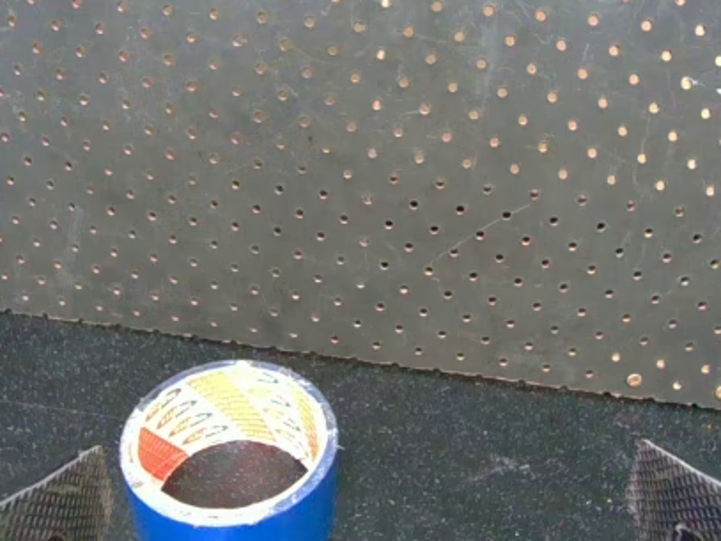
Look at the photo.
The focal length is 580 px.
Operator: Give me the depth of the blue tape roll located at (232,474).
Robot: approximately 28.9cm
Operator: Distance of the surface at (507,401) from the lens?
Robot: approximately 34.0cm
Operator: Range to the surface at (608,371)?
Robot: approximately 34.0cm
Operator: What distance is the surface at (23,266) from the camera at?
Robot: approximately 37.9cm
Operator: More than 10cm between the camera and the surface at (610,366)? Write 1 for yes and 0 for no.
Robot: 1
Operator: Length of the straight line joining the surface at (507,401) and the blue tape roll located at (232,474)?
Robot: approximately 16.1cm
